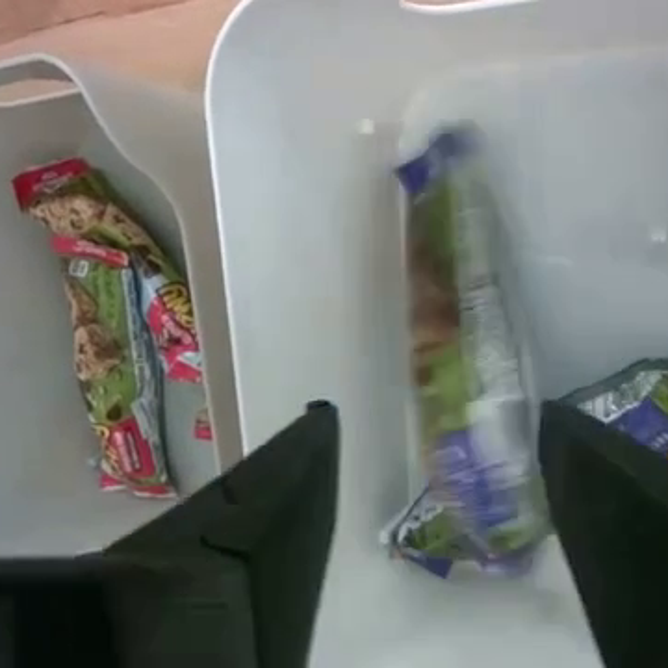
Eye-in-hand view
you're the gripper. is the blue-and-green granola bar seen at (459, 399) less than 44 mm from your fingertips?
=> No.
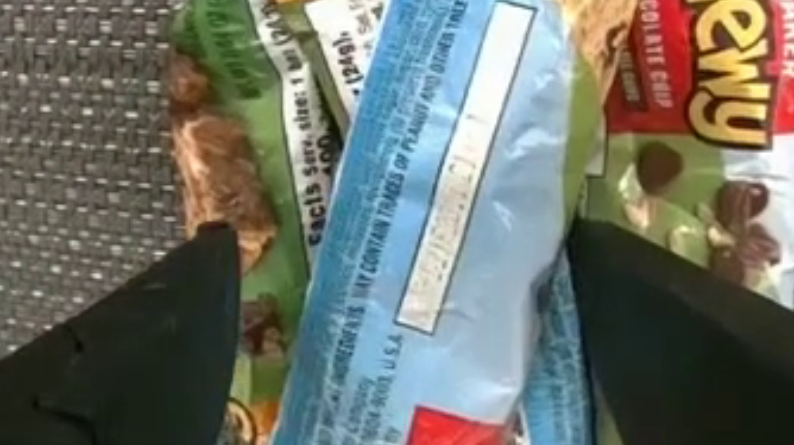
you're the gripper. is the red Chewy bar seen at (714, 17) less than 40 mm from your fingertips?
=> No.
